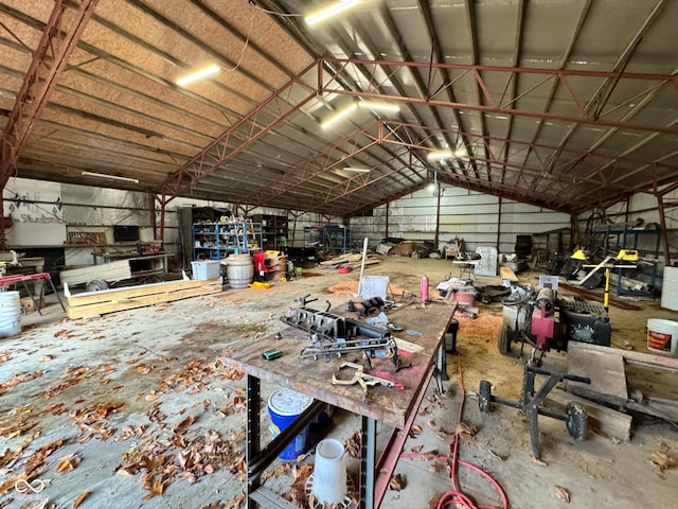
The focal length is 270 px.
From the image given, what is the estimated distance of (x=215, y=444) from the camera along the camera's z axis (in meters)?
2.09

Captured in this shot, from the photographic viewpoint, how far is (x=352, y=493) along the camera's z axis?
1656 millimetres

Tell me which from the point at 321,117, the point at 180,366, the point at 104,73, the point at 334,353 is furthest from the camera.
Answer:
the point at 321,117

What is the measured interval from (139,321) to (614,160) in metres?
11.3

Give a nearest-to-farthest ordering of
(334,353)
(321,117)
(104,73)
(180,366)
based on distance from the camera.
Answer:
(334,353) → (180,366) → (104,73) → (321,117)

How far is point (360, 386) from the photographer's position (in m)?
1.26

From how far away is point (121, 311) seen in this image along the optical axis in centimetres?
561

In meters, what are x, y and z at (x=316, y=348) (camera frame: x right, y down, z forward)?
(-0.14, 0.57, 1.61)

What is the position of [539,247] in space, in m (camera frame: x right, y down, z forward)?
(10.97, -0.38, 14.54)

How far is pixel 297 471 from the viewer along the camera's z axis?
186 cm

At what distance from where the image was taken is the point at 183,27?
4.34m

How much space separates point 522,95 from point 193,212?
11.4m

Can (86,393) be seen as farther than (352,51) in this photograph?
No

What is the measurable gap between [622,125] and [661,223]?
4714 mm

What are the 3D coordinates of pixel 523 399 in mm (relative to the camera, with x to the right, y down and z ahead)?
(1642, 1285, 2363)

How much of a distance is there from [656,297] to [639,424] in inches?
280

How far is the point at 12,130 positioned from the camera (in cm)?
561

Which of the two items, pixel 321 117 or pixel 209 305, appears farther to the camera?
pixel 321 117

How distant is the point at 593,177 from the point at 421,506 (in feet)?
36.7

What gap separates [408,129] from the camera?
9.30 meters

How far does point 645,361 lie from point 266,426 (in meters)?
3.34

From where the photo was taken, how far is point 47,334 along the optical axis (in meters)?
4.40

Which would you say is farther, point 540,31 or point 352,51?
point 352,51
